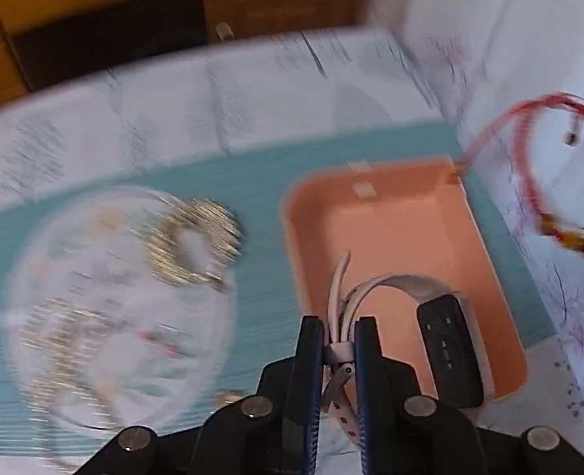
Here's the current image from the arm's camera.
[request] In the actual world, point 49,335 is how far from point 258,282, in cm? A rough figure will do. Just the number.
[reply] 18
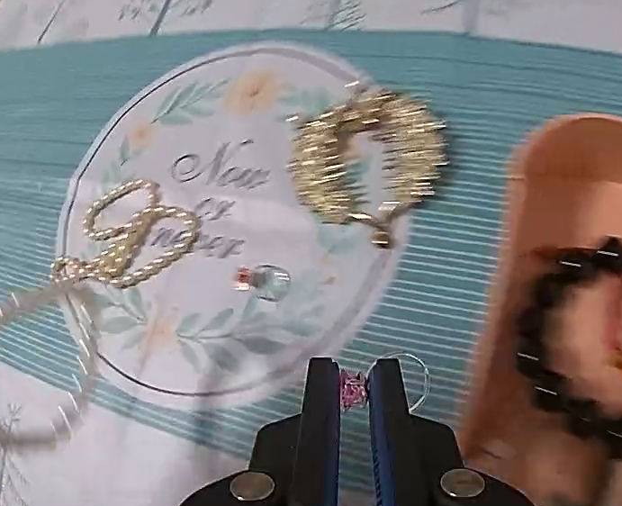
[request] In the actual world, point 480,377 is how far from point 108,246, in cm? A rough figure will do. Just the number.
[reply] 21
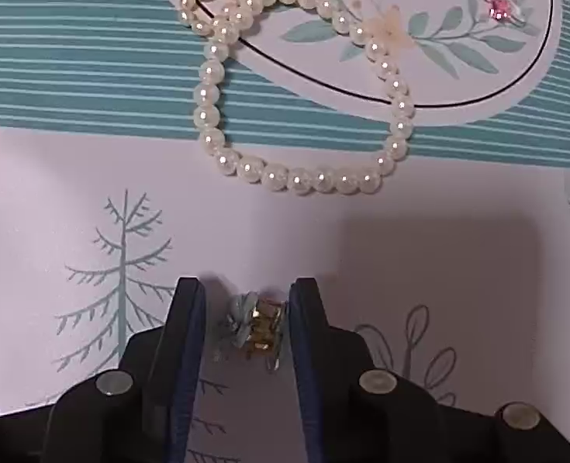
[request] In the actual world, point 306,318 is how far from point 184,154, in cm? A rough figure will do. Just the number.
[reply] 6
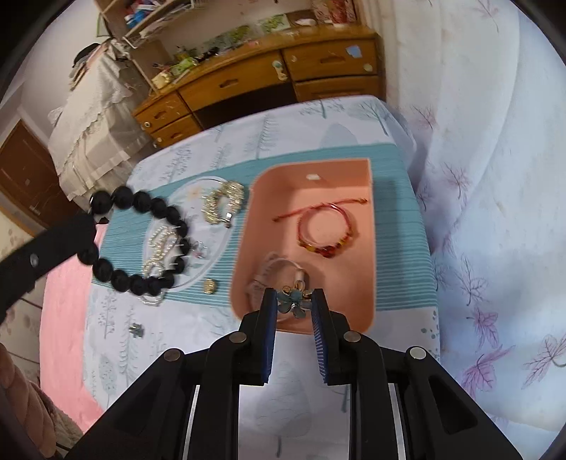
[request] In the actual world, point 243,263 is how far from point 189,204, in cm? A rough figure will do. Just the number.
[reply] 20
